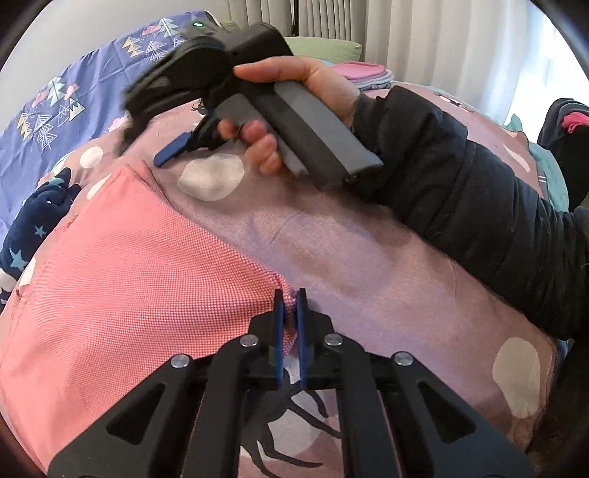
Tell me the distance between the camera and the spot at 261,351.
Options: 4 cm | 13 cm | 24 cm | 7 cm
7 cm
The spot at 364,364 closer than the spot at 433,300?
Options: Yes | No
Yes
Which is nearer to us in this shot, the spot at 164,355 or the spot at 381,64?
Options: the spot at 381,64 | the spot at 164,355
the spot at 164,355
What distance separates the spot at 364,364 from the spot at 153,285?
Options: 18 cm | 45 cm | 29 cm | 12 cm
12 cm
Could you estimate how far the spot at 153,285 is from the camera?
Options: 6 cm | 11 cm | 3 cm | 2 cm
11 cm
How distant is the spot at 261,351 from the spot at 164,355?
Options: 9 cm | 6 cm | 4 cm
6 cm
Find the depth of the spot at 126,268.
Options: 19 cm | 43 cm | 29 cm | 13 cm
13 cm
